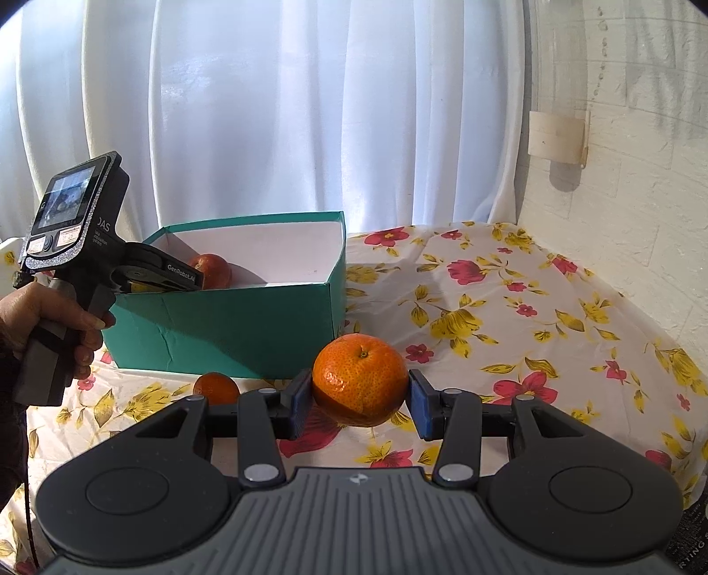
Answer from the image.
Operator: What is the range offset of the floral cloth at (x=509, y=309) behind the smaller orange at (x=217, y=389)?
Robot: Along the optical axis, the floral cloth at (x=509, y=309) is offset behind the smaller orange at (x=217, y=389) by 15.7 centimetres.
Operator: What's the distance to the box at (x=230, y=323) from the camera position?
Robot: The box at (x=230, y=323) appears at a camera distance of 28.2 centimetres.
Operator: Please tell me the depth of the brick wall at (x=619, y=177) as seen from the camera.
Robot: The brick wall at (x=619, y=177) lies at roughly 37.2 centimetres from the camera.
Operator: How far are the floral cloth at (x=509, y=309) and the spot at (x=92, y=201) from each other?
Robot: The distance of the floral cloth at (x=509, y=309) from the spot at (x=92, y=201) is about 47.1 centimetres.
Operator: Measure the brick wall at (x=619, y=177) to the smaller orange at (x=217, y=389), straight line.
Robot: As the crow flies, the brick wall at (x=619, y=177) to the smaller orange at (x=217, y=389) is 61.0 centimetres.
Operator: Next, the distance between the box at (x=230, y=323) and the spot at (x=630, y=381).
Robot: The 3D distance between the box at (x=230, y=323) and the spot at (x=630, y=381) comes to 44.2 centimetres.
